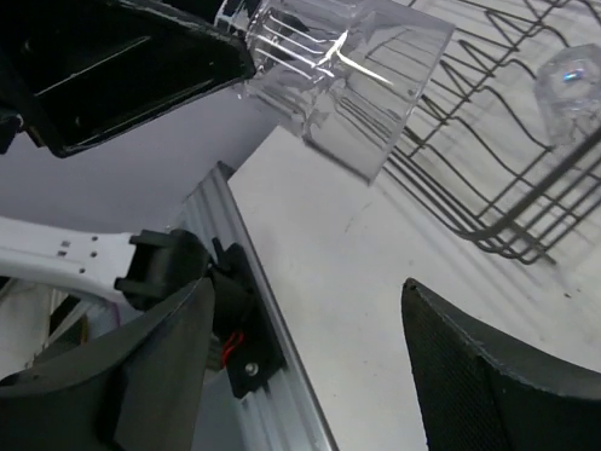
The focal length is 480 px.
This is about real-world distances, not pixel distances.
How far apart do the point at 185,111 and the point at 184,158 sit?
3.10 inches

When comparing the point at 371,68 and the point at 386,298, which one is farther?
the point at 386,298

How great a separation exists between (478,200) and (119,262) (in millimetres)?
336

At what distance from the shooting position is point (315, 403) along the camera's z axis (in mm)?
438

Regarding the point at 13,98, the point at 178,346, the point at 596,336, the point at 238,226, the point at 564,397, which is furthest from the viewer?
the point at 238,226

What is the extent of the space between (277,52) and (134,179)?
2.095 ft

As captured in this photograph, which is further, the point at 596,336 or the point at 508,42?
the point at 508,42

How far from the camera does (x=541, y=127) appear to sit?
1.324 ft

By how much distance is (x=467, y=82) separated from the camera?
480 mm

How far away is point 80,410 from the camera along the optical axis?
0.07m

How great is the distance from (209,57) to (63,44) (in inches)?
2.13

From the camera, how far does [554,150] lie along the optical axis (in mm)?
384

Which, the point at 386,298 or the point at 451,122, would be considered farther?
the point at 451,122

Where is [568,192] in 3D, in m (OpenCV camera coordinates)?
(0.207, -0.025, 0.359)

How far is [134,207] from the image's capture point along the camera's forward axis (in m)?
0.77

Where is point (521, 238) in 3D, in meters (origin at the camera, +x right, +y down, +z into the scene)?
(0.174, 0.011, 0.370)

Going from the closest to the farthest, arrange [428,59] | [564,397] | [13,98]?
[564,397] < [428,59] < [13,98]

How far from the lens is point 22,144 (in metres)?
0.65

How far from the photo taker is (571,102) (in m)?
0.29

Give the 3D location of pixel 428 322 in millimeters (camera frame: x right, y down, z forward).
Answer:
(32, 24, 119)

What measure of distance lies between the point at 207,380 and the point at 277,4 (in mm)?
482

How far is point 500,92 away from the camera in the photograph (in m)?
0.45

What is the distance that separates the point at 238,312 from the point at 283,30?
0.41 meters
